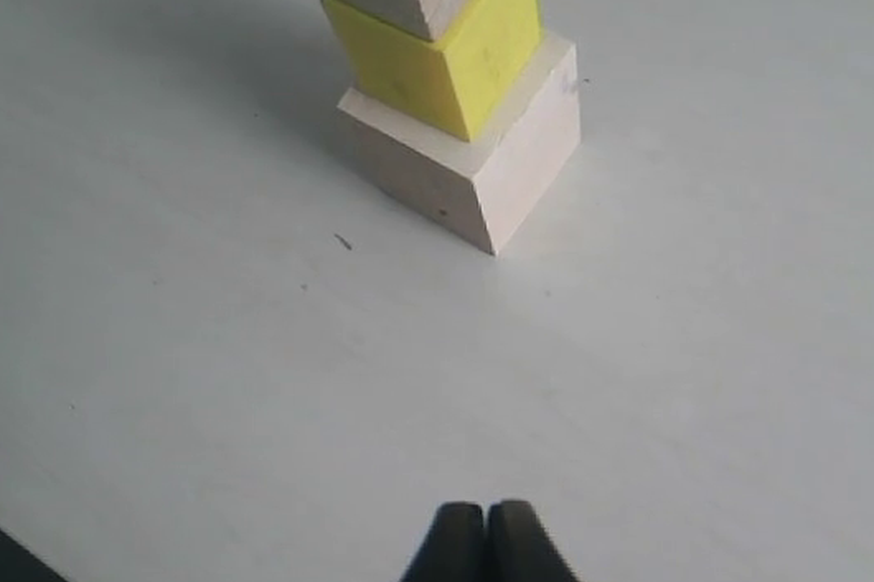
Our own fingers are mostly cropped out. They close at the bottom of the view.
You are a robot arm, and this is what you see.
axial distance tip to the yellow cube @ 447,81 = 23.0 cm
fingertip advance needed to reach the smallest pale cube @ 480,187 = 25.8 cm
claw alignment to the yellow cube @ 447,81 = 1.0 cm left; 5.6 cm up
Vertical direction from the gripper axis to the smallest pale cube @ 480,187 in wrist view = Up
